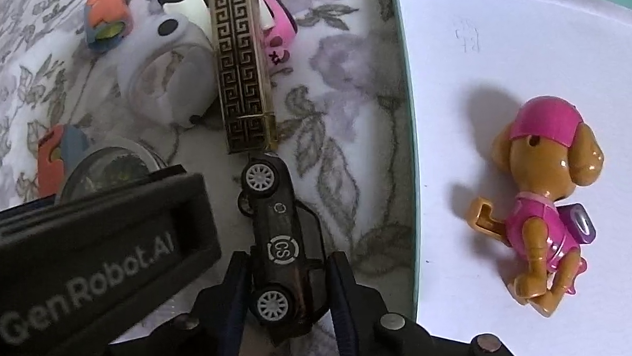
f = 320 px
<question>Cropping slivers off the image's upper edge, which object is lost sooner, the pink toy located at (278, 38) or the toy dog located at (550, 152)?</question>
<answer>the pink toy</answer>
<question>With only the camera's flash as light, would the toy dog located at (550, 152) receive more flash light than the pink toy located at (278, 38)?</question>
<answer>yes</answer>
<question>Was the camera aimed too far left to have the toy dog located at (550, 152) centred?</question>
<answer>yes</answer>
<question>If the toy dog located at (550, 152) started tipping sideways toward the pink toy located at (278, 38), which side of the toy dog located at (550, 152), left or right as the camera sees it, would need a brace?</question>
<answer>left</answer>
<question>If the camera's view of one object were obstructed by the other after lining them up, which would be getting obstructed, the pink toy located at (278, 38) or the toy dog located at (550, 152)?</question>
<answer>the pink toy</answer>
